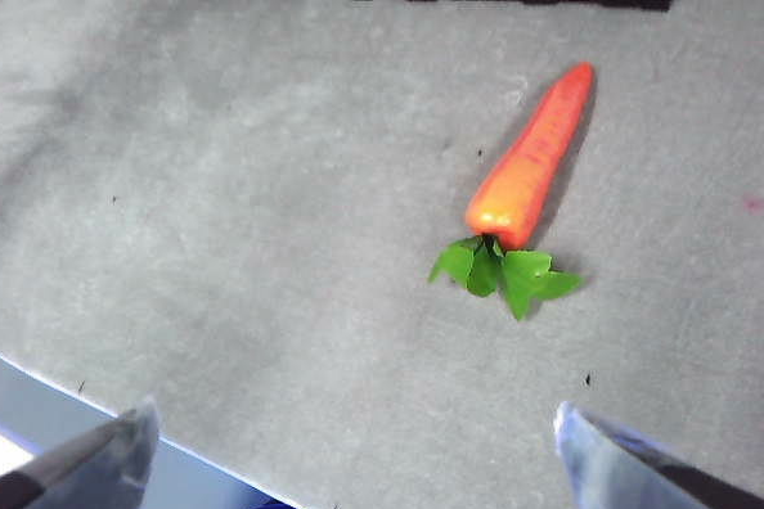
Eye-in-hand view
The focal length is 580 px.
Question: Moving forward 0.1 meters along where it's aimed, does the hand stay short of the carrot at x=504, y=206? (Y/N)
Answer: Y

Question: For alignment with the carrot at x=504, y=206, how much vertical motion in the tool frame does the gripper need? In metres, please.
Answer: 0.006 up

Question: By how much, and which way, is the carrot at x=504, y=206 off to the side of the gripper? In metres, please.
Answer: 0.082 to the right

